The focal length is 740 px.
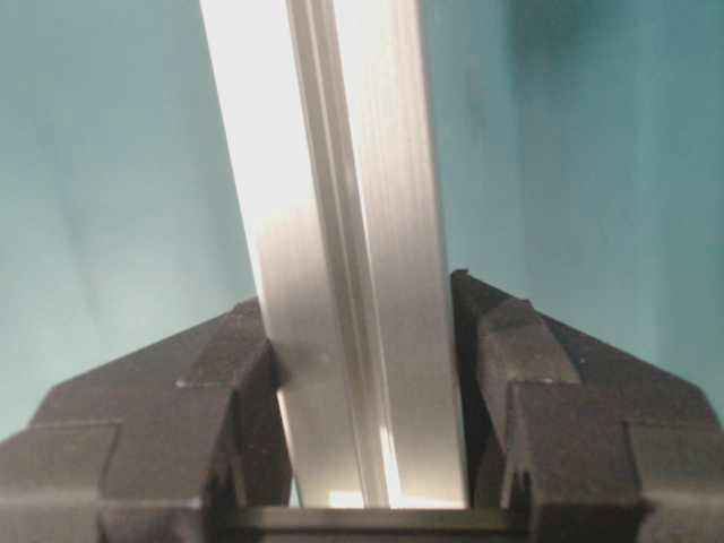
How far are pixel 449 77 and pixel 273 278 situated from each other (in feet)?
0.77

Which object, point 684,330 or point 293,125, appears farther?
point 684,330

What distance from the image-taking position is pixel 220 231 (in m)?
0.36

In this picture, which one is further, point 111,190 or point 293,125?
point 111,190

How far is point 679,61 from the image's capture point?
0.32m

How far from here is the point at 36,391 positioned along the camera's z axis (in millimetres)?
397

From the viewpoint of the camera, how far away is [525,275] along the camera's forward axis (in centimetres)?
36.2

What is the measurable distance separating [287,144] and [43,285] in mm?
304

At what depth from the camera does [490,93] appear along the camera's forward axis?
33.2 cm

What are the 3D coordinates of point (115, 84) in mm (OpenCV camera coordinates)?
(-111, -91, 337)

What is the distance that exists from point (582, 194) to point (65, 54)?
0.811 feet

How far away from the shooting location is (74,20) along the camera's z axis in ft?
1.07

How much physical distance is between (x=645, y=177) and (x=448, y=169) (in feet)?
0.30

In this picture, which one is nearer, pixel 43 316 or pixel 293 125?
pixel 293 125

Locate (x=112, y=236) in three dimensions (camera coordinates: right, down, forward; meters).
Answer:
(-0.122, -0.022, 0.366)

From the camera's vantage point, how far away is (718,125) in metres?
0.33

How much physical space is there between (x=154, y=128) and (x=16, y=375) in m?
0.16

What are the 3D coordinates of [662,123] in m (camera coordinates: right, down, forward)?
(0.139, -0.072, 0.334)

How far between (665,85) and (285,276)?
0.27m

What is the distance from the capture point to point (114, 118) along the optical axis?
13.51 inches

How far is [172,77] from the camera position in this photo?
13.18 inches
